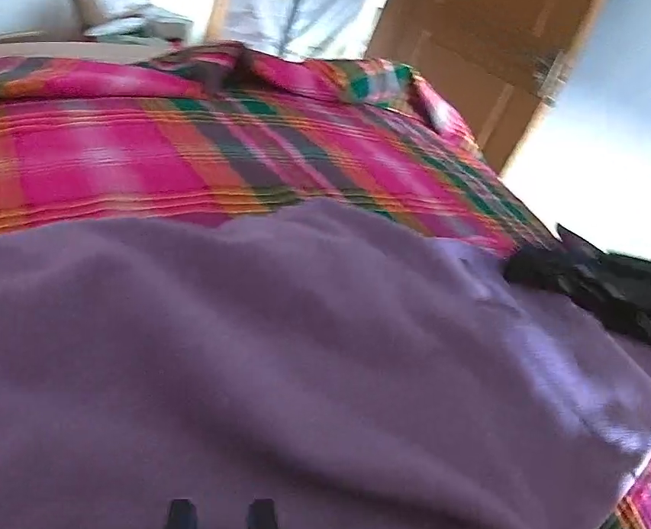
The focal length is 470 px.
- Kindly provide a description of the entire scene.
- A purple cloth lies in the foreground on top of a plaid fabric in pink, orange, green and grey, and a black object is visible at the right edge. Behind them are a brown wooden door with a metal handle, a pale wall and a bright area with whitish material. Two small dark tips, probably belonging to the gripper, appear at the bottom edge.
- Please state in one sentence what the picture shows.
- The picture shows a purple cloth spread over a brightly coloured plaid fabric, with a wooden door in the background.
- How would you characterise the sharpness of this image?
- Somewhat soft and blurry.
- How much farther from the camera is the spot at pixel (45, 92) than the point @ (153, 390)?
- About 20.8cm
